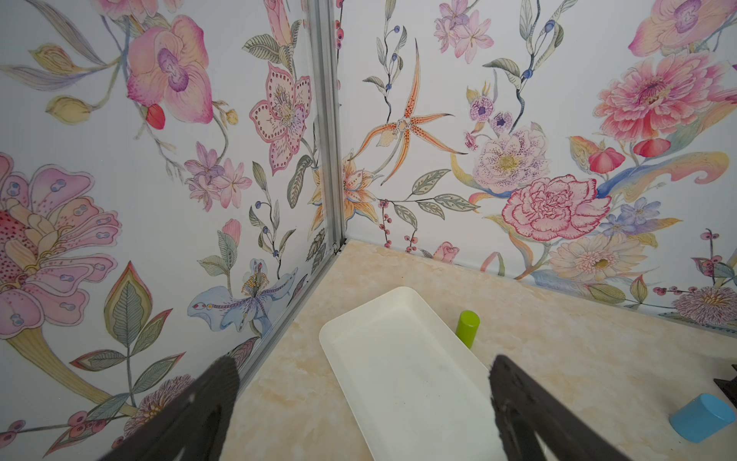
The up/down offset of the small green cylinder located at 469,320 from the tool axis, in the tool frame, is 217 millimeters down.
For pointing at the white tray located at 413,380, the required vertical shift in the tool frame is down.
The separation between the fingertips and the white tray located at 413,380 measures 342 millimeters.
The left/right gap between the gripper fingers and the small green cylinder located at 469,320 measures 162 millimeters right.
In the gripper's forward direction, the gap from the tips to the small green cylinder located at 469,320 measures 231 millimeters.
